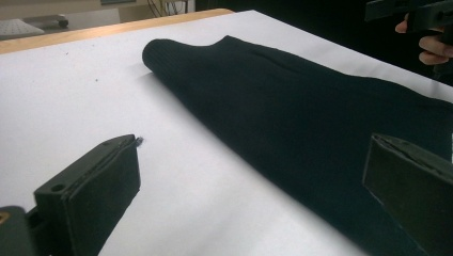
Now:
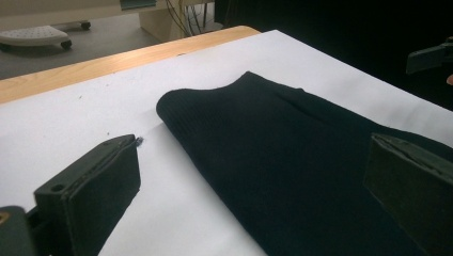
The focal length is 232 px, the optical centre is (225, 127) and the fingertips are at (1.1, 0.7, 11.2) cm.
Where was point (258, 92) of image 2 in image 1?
[238, 50]
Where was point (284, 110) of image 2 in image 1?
[264, 64]
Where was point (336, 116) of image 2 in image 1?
[308, 67]
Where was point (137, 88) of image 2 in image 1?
[122, 48]
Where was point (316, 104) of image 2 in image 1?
[291, 59]
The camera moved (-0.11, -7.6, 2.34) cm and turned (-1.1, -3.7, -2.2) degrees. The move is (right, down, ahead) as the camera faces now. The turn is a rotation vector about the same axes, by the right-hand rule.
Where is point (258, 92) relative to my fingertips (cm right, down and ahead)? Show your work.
Same point in image 1: (238, 50)
Lens distortion: small
Corrected for the turn = (238, 50) rotated by (1.1, 3.7, 2.2) degrees = (256, 45)
Disparity in y = 45 - 92 = -47 px
Pixels from centre = 45 - 127 = -82 px
Depth = (focal length * move down - pixels from centre * move ahead) / disparity = (232 * (-7.6) - (-82) * 2.34) / (-47) = (-1763.2 - (-191.88)) / (-47) = -1571.32 / (-47) = 33.4 cm
Right of the camera ≈ 4.6 cm
Down from the camera ≈ -5.1 cm
From the fingertips = (right, down, depth) - fingertips = (4.6, -5.1, 33.4) - (1.1, 0.7, 11.2) = (3.5, -5.8, 22.2) cm
Between the fingers? no
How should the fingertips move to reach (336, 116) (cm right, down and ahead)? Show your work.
Same point in image 1: (308, 67)
Lens distortion: small
Corrected for the turn = (308, 67) rotated by (1.1, 3.7, 2.2) degrees = (328, 64)
Disparity in y = 64 - 116 = -52 px
Pixels from centre = 64 - 127 = -63 px
Depth = (focal length * move down - pixels from centre * move ahead) / disparity = (232 * (-7.6) - (-63) * 2.34) / (-52) = (-1763.2 - (-147.42)) / (-52) = -1615.78 / (-52) = 31.1 cm
Right of the camera = (x - centre x) * depth / focal length = (336 - 225) * 31.1 / 232 = 14.9 cm
Down from the camera = (y - centre y) * depth / focal length = (116 - 127) * 31.1 / 232 = -1.5 cm
From the fingertips = (right, down, depth) - fingertips = (14.9, -1.5, 31.1) - (1.1, 0.7, 11.2) = (13.8, -2.2, 19.9) cm
Between the fingers? no
